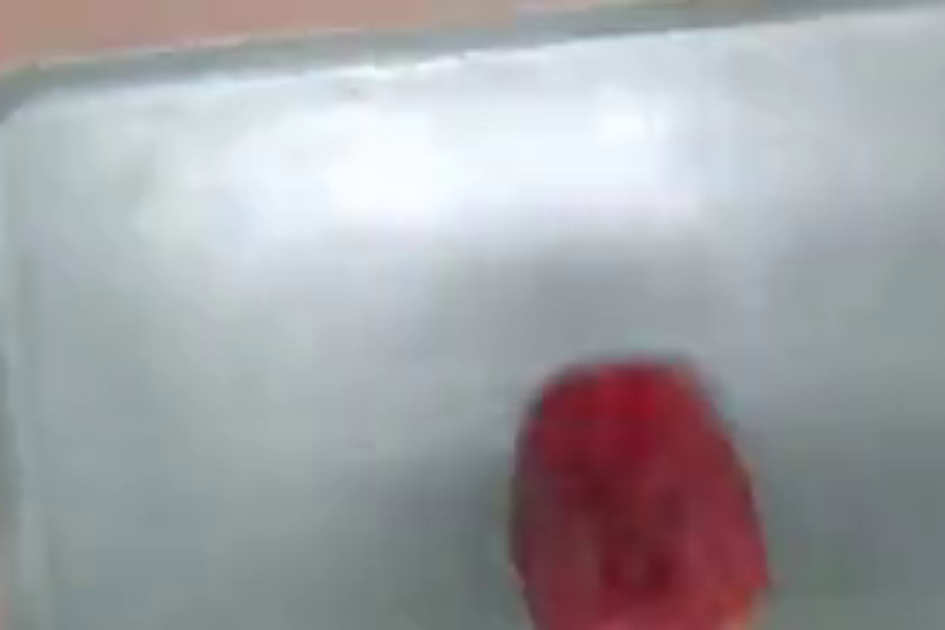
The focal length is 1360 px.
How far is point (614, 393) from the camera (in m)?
0.386
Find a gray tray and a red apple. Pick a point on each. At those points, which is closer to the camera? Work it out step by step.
Gray tray: at (180, 253), depth ≈ 41.6 cm
Red apple: at (635, 509), depth ≈ 36.1 cm
Comparison: 36.1 < 41.6
Closer: red apple
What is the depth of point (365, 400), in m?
0.420
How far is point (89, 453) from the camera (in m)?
0.419
